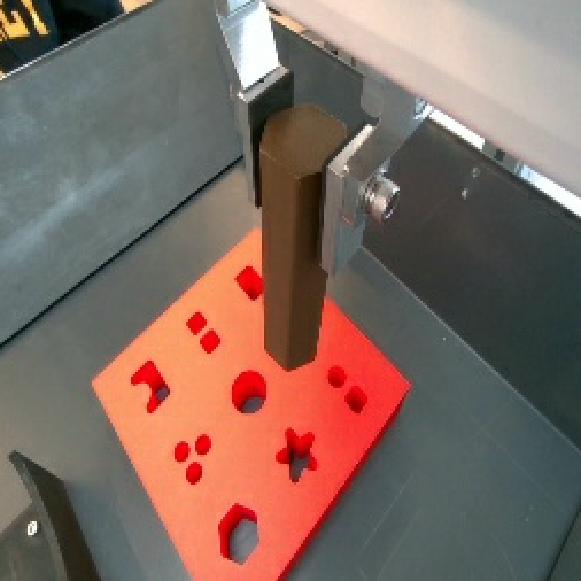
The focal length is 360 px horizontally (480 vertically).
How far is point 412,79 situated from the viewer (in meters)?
0.072

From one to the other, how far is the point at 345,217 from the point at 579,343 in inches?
12.43

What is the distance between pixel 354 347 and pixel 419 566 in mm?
159

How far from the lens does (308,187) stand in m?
0.122

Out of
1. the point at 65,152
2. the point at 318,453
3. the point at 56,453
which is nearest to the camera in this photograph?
the point at 318,453

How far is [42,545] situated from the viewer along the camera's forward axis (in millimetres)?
331

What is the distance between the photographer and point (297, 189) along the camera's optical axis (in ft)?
0.397

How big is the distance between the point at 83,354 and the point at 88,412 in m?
0.060

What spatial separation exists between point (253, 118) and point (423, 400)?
337 mm

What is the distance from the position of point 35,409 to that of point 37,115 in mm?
271

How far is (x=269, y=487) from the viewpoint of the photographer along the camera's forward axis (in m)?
0.311

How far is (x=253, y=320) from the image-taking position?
0.387 m

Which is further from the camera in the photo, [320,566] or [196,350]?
[196,350]

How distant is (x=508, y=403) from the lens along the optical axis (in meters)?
0.390

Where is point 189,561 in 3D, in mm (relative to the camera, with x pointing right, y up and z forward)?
(-82, -165, 287)

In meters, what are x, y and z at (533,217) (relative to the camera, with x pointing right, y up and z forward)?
(0.206, 0.047, 0.304)

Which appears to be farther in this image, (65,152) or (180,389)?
(65,152)

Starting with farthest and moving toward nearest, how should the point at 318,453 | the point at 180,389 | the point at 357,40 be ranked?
the point at 180,389
the point at 318,453
the point at 357,40

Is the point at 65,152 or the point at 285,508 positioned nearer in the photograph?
the point at 285,508

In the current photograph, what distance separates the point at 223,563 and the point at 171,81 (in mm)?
469

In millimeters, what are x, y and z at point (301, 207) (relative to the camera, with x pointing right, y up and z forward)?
(4, 22, 127)

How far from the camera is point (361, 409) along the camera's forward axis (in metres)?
0.362

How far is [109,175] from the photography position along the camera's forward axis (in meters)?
0.484
